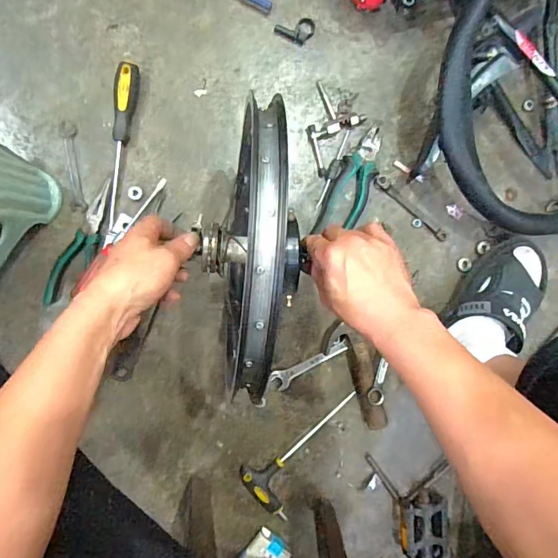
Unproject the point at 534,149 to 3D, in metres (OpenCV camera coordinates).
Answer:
(0.397, -0.202, 0.671)

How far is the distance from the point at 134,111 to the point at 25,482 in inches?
19.07

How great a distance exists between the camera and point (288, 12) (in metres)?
0.61

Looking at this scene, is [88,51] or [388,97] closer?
[88,51]

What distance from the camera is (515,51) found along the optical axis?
553 millimetres

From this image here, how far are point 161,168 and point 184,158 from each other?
0.04 m

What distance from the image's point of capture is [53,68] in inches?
22.60

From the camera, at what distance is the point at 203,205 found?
0.61 m

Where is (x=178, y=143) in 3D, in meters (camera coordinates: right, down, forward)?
(-0.138, -0.186, 0.594)

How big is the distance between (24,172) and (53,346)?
32.4 centimetres

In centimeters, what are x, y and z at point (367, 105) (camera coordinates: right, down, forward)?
(13.0, -25.4, 63.5)

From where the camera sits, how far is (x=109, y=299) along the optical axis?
1.139ft

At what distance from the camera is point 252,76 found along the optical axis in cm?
61.4

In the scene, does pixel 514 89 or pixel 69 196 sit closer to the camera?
pixel 69 196

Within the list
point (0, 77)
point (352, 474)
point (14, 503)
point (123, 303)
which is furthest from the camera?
point (352, 474)

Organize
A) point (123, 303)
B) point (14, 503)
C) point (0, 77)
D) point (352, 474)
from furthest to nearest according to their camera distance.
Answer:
point (352, 474)
point (0, 77)
point (123, 303)
point (14, 503)

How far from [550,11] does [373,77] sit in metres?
0.27

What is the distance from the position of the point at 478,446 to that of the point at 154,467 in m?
0.48

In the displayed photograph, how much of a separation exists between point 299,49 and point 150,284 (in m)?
0.44

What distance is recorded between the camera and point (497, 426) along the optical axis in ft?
0.94

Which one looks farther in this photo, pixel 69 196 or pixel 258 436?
pixel 258 436

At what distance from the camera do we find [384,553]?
0.68 m

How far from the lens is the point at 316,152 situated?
2.053 ft
